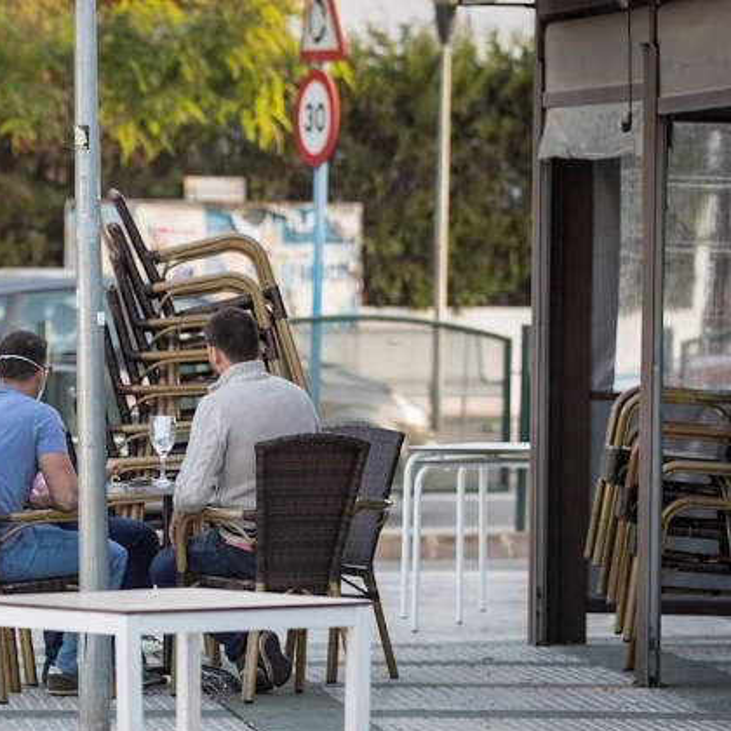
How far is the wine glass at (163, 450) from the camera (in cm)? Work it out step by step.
Edges: (163, 414), (163, 488)
True size ≈ 27.7 cm
Apparent size = 488 - 414 = 74 px
Focal length ≈ 5010 px
Depth = focal length × true size / apparent size = 5010 × 27.7 / 74 = 1875.4 cm
